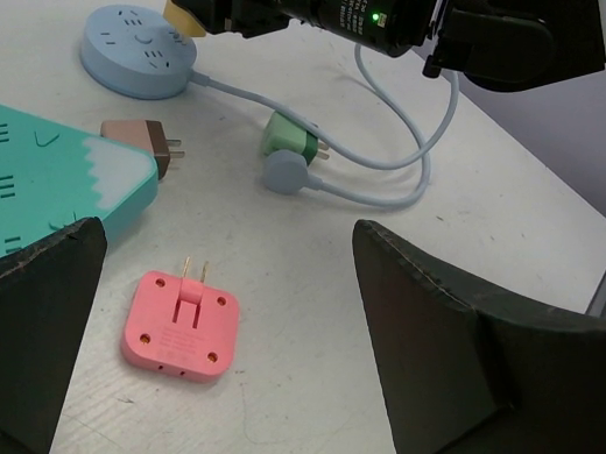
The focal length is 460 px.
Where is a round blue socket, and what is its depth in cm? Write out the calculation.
Position in the image: (136, 55)
Edges: (84, 34), (190, 70)
Size in pixels = √((190 - 84)² + (70 - 34)²) = 112 px
Actual size ≈ 9.3 cm
Distance from the camera = focal length × actual size / size in pixels = 460 × 9.3 / 112 = 38.2 cm
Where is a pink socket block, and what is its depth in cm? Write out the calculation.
Position in the image: (183, 320)
Edges: (129, 313), (234, 341)
Size in pixels = √((234 - 129)² + (341 - 313)²) = 109 px
Actual size ≈ 6.3 cm
Distance from the camera = focal length × actual size / size in pixels = 460 × 6.3 / 109 = 26.6 cm
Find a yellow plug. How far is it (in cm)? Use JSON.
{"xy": [185, 23], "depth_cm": 38.7}
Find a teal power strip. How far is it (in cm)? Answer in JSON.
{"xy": [30, 175], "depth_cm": 26.5}
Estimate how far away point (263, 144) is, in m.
0.408
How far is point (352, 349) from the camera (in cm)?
31.6
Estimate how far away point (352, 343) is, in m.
0.319
